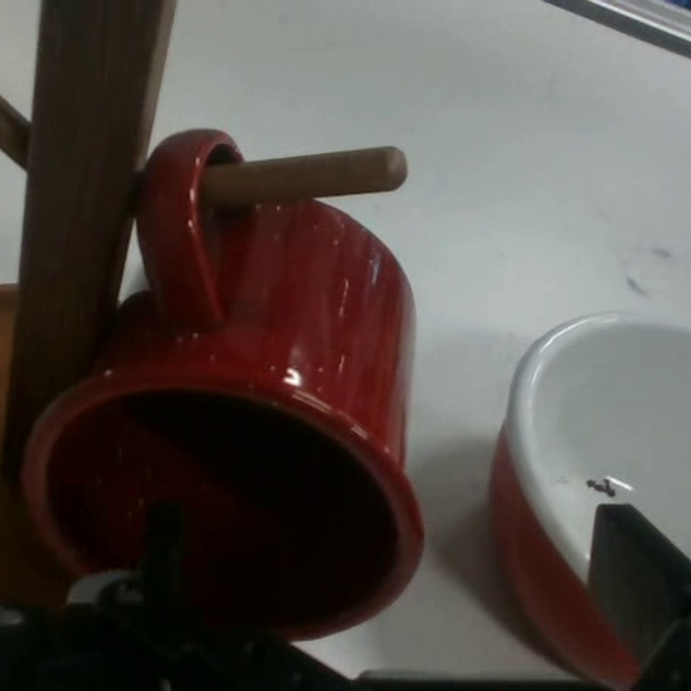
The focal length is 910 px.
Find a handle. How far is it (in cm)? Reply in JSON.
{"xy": [179, 272], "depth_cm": 21.5}
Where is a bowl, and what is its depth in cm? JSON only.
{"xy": [611, 400], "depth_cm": 38.2}
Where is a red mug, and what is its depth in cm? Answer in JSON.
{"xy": [244, 397], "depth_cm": 21.3}
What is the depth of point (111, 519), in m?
0.277
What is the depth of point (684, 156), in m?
0.602
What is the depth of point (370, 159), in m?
0.200
